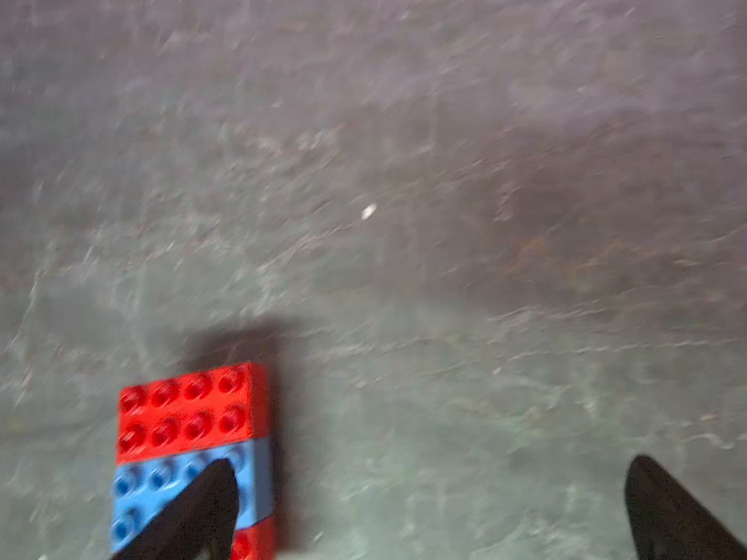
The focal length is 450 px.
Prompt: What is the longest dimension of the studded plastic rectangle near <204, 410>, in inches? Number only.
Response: 2.7

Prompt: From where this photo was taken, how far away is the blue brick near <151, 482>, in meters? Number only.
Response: 0.197

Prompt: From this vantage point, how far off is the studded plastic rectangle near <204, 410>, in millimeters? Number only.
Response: 207

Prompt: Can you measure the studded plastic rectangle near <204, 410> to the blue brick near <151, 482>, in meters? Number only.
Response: 0.033

